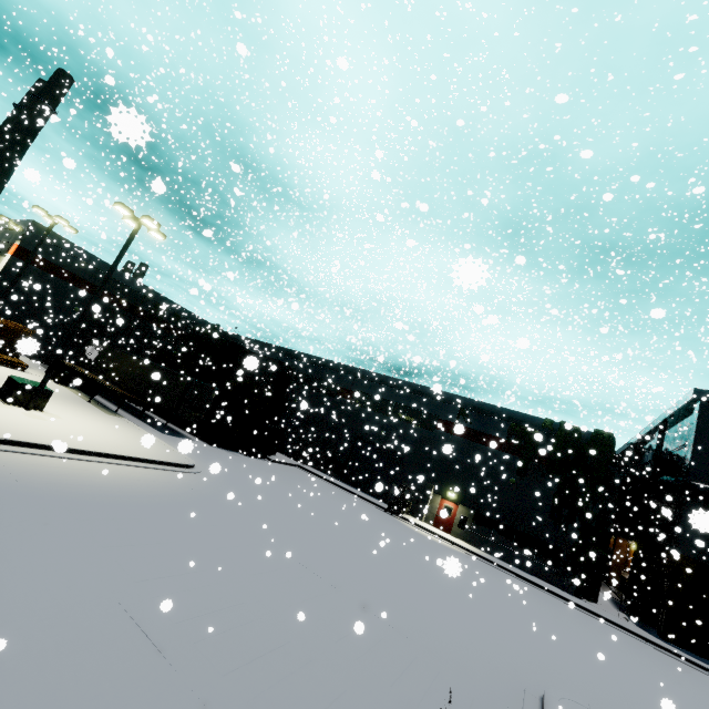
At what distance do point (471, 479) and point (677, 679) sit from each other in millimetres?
14544

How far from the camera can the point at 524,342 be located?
3006 mm

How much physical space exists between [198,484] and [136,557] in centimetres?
769

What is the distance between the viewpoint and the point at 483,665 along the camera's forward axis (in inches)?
378

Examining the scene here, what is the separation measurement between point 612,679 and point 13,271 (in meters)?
45.2

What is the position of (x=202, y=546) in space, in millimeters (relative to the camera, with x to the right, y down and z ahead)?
(-4240, 5350, 9867)

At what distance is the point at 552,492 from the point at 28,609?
2886cm

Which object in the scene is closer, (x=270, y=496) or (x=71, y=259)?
(x=270, y=496)

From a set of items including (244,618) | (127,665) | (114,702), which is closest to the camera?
(114,702)

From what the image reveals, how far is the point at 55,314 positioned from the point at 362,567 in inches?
1422

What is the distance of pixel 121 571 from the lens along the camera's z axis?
24.1ft

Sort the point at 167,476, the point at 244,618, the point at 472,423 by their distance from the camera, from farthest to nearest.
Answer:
the point at 472,423 > the point at 167,476 > the point at 244,618

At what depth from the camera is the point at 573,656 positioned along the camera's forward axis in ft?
42.6

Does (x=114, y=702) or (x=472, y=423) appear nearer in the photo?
(x=114, y=702)

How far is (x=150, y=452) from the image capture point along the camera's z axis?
16.3m

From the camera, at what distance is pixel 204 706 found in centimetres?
507

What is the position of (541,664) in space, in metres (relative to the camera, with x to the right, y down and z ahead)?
(5.89, 9.76, 11.18)

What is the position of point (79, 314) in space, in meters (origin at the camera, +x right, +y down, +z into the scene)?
(-26.69, -3.92, 34.38)

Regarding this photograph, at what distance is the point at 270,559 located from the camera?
10781mm

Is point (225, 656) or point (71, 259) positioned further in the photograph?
point (71, 259)

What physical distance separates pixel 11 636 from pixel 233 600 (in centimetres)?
394

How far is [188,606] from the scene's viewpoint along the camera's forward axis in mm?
7094

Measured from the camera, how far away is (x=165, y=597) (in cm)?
709
